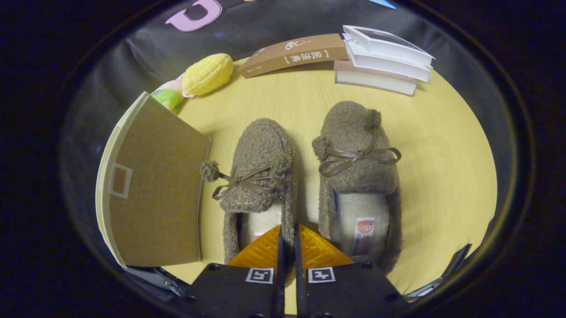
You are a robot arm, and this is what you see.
[request] Could you tell me how far apart the point at x=361, y=69 and the point at x=380, y=186 really are? Roughly is fine.
[reply] Close to 273 mm.
[request] Please report the distance between the lens and the point at x=361, y=69. Roughly is fine.
[reply] The depth is 226 mm.
[request] Depth estimate for the point at x=324, y=75, please. Roughly is fine.
[reply] The camera is 295 mm from the point at x=324, y=75.
[request] Camera distance of the point at x=175, y=186? Roughly is fine.
[reply] About 194 mm.
[request] Estimate the distance that separates the point at x=365, y=203 and the point at x=175, y=186. Roughly is fine.
[reply] About 251 mm.
[request] Figure out whether the point at x=244, y=271 or the point at x=380, y=186 is nearer the camera.
[reply] The point at x=244, y=271 is nearer.
[request] Going by depth from the camera, is the point at x=365, y=203 the nearer one relative to the point at x=222, y=254?
[reply] yes
